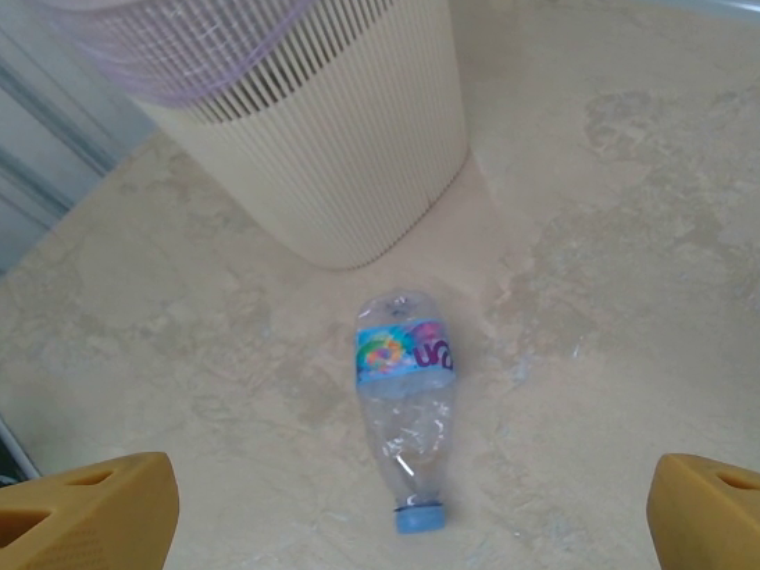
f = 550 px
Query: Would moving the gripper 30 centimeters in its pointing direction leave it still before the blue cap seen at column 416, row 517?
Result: No
